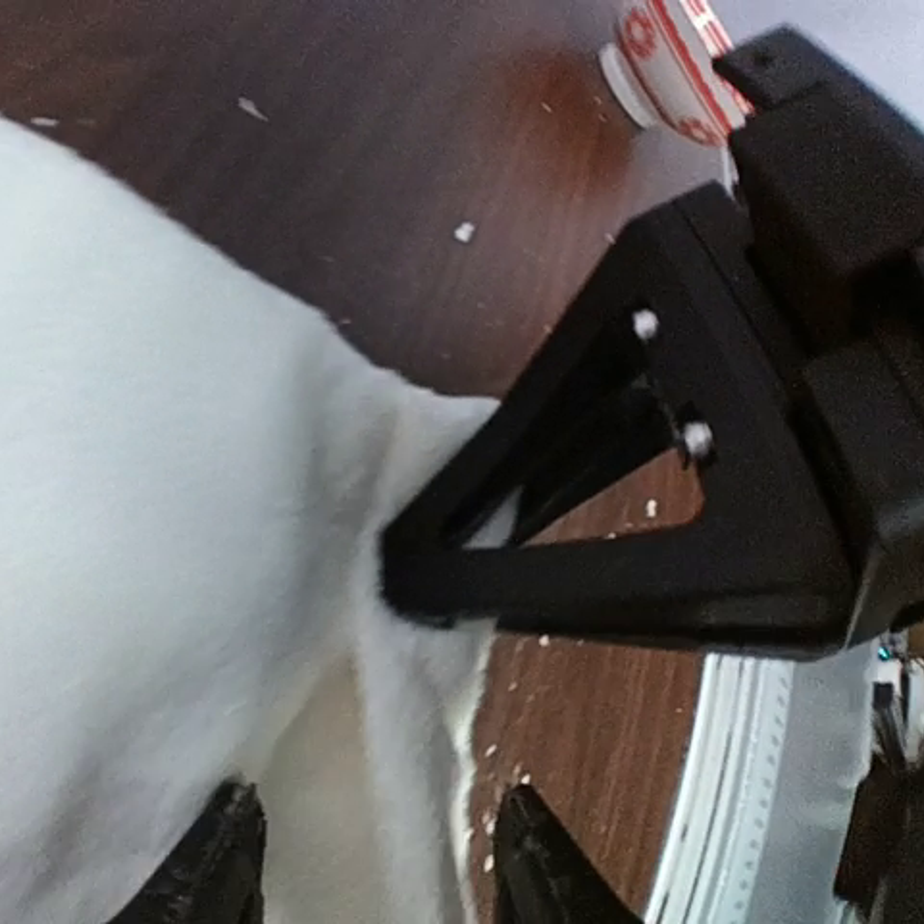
Let me know the depth of the towel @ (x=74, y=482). Answer in m. -> 0.097
What left-right shift would put the TCP in line with the towel? Answer in m. Positive means right. -> -0.049
gripper cam: up or down to line up with the towel? -> up
